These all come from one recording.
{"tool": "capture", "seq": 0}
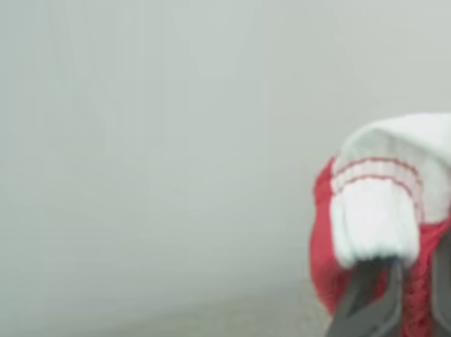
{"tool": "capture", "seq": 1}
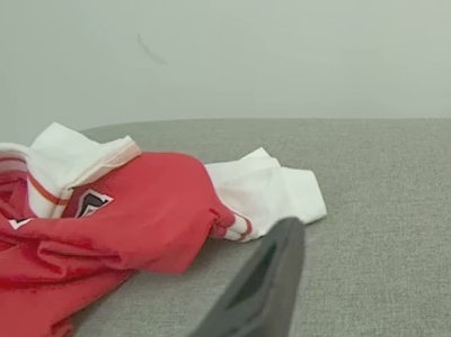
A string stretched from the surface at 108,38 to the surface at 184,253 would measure 441mm.
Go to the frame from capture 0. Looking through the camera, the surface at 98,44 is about 472mm away.
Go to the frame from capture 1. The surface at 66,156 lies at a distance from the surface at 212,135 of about 144mm.
